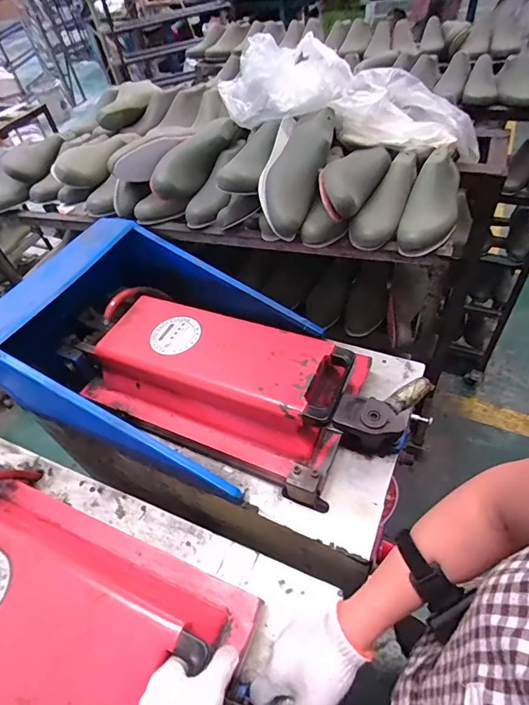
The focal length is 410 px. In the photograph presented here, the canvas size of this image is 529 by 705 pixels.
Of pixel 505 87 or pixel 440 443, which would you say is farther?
pixel 440 443

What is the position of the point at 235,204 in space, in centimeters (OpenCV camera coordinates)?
(-5.8, -29.9, 82.1)

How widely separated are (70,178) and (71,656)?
890 millimetres

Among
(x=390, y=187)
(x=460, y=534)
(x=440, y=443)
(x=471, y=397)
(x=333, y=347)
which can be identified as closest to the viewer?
(x=460, y=534)

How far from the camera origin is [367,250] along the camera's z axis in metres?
0.744

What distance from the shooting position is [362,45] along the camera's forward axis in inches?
62.29

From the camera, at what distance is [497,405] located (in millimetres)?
1812

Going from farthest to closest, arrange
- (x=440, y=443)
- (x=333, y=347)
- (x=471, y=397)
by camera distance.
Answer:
1. (x=471, y=397)
2. (x=440, y=443)
3. (x=333, y=347)

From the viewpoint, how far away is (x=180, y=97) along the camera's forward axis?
3.924ft

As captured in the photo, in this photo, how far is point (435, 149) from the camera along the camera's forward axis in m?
0.826

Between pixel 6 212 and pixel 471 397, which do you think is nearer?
pixel 6 212

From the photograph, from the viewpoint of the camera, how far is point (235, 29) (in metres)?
1.758

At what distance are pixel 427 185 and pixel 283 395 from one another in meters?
0.466

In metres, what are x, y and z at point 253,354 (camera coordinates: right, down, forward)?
(-0.019, 0.003, 0.715)

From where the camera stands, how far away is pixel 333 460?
0.684 metres

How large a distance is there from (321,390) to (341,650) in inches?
14.64

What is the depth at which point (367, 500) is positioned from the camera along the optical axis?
657mm

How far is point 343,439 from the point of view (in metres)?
0.698

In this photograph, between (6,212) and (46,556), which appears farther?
(6,212)

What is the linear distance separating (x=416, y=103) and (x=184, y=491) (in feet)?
3.052

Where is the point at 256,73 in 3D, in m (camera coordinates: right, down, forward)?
(-0.017, -0.565, 0.826)

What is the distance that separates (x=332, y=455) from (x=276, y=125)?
2.118 ft

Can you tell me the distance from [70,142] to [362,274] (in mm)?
862
